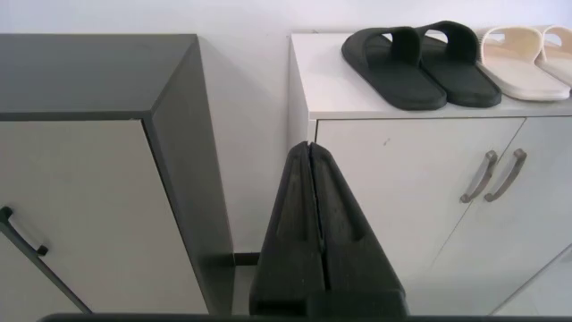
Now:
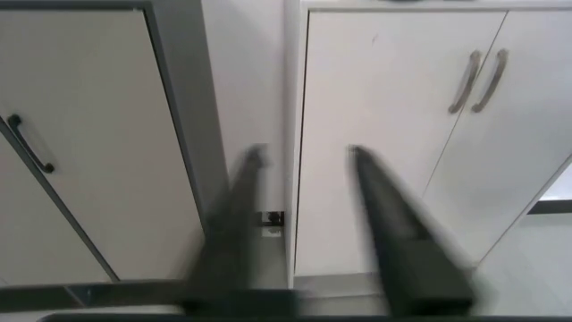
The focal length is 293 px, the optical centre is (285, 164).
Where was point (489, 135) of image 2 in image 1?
[502, 218]
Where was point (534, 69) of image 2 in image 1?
[551, 165]
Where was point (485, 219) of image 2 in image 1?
[495, 284]
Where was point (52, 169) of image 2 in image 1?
[46, 251]
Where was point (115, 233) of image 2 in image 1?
[112, 301]
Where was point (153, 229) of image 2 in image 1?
[151, 297]
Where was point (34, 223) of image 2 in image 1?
[26, 295]
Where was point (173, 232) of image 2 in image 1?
[172, 299]
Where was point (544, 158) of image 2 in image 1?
[560, 236]
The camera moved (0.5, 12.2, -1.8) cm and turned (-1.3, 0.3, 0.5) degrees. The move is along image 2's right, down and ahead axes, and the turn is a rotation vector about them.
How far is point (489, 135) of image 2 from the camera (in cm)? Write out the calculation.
Match in image 1: (502, 218)
Lens distortion: small
Without the rotation = (502, 218) rotated by (1.3, -0.3, -0.5) degrees = (499, 209)
Disparity in y = 209 - 135 = 74 px
Pixels from centre = 209 - 164 = 45 px
Depth = (focal length * move down - pixels from centre * move ahead) / disparity = (293 * 12.2 - 45 * (-1.8)) / 74 = (3574.6 - (-81)) / 74 = 3655.6 / 74 = 49.4 cm
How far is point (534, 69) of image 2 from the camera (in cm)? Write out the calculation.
Match in image 1: (551, 165)
Lens distortion: small
Without the rotation = (551, 165) rotated by (1.3, -0.3, -0.5) degrees = (548, 156)
Disparity in y = 156 - 69 = 87 px
Pixels from centre = 156 - 164 = -8 px
Depth = (focal length * move down - pixels from centre * move ahead) / disparity = (293 * 12.2 - (-8) * (-1.8)) / 87 = (3574.6 - 14.4) / 87 = 3560.2 / 87 = 40.9 cm
